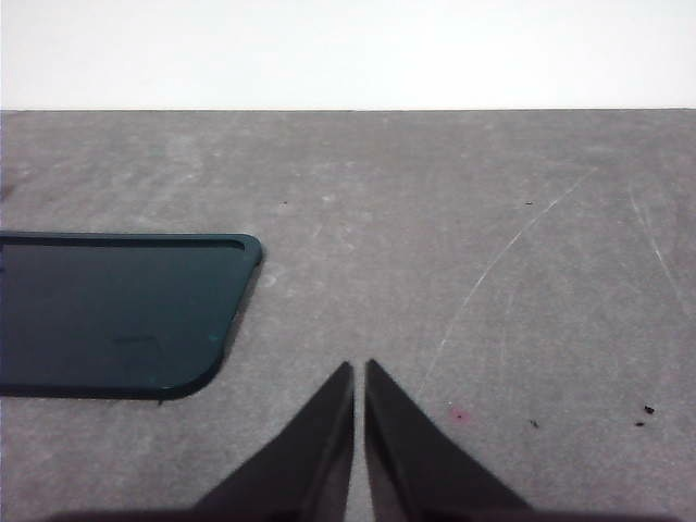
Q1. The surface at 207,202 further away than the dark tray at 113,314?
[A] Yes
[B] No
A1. [A] Yes

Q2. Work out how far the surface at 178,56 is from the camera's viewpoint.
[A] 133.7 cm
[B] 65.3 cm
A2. [B] 65.3 cm

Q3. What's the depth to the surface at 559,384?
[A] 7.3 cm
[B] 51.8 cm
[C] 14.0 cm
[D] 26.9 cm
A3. [D] 26.9 cm

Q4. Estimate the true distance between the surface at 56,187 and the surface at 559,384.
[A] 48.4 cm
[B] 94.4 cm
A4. [A] 48.4 cm

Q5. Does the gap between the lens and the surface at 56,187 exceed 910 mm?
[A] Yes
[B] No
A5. [B] No

